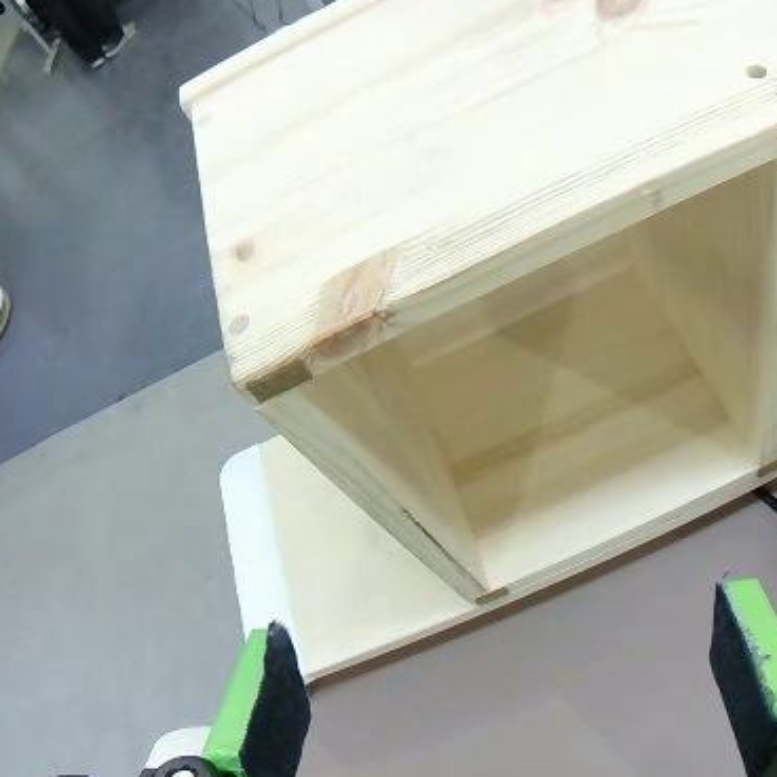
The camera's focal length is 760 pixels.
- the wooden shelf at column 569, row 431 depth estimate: 0.485m
